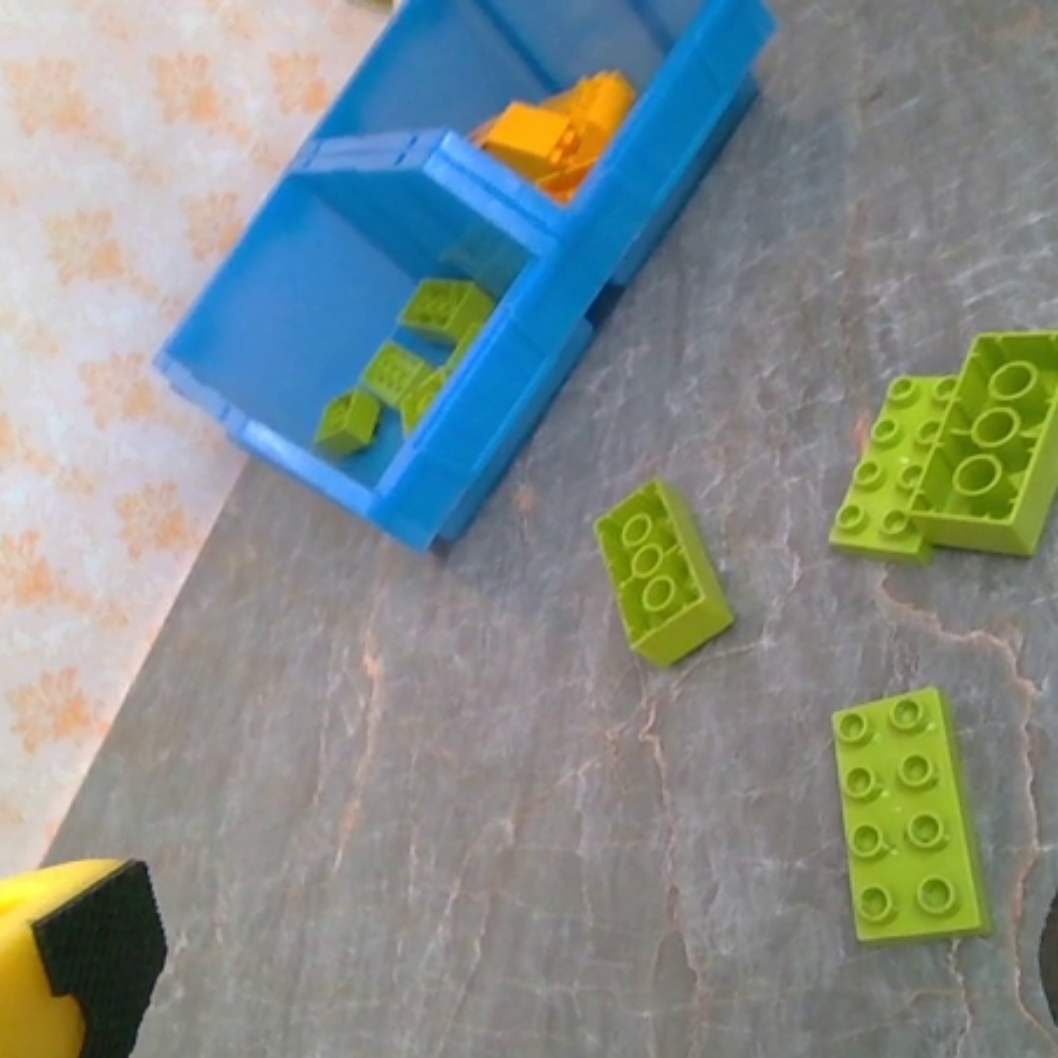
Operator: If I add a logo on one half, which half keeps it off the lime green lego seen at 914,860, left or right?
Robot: left
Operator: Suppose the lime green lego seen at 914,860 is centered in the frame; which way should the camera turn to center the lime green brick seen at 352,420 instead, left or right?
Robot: left
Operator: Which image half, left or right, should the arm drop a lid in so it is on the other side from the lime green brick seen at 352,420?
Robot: right
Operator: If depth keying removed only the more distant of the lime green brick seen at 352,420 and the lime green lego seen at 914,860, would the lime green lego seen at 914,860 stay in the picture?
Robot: yes
